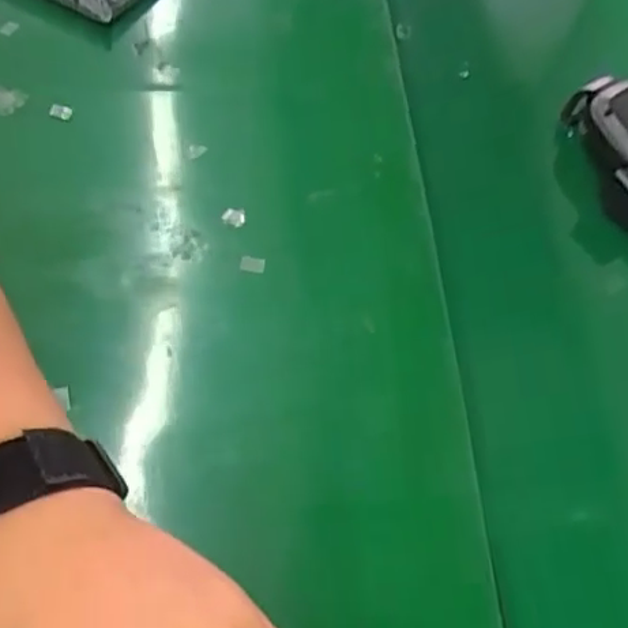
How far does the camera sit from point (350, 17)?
0.513 meters

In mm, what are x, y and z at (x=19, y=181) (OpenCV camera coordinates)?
(-161, -73, 401)

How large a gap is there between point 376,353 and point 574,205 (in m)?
0.200

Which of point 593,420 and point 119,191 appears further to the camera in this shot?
point 593,420

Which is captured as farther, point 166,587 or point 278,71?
point 278,71

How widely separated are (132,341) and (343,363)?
0.345 feet

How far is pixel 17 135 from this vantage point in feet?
1.382

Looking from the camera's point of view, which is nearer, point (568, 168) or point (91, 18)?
point (91, 18)

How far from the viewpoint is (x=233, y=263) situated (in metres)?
0.402

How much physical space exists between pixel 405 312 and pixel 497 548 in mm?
242

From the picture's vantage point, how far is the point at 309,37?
50.2 cm

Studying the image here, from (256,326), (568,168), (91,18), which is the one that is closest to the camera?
(256,326)

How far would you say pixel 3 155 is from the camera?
410mm

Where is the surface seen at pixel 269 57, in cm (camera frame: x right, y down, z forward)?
(-3.1, -16.6, 50.0)

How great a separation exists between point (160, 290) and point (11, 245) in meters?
0.081

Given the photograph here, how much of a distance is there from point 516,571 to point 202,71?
40.5 cm

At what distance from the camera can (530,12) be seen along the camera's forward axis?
25.86 inches

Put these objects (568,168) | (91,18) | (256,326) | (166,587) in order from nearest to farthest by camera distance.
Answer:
(166,587) < (256,326) < (91,18) < (568,168)

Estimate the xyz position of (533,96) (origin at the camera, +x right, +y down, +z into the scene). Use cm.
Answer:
(14.1, -14.3, 52.7)

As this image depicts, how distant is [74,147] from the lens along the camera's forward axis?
0.423 m

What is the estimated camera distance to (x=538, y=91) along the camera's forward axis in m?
0.524

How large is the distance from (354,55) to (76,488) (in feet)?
1.142

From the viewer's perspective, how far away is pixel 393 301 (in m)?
0.405
